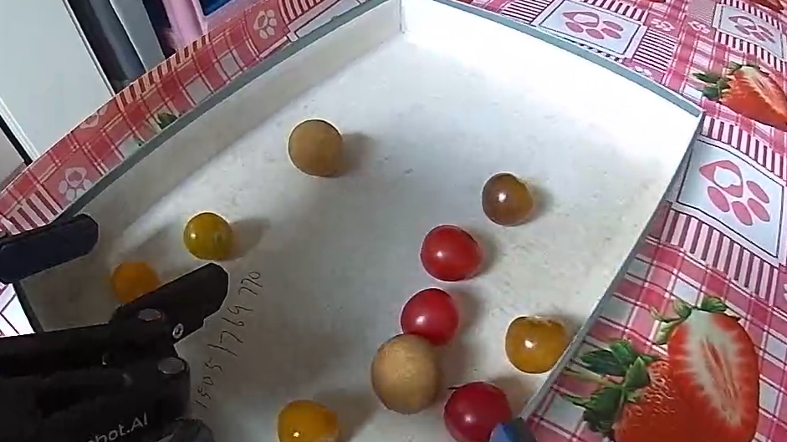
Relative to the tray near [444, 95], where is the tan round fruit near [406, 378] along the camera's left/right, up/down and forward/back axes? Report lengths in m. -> left: 0.035 meters, down: 0.141 meters, back: 0.107 meters
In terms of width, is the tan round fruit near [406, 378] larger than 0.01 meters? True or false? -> true
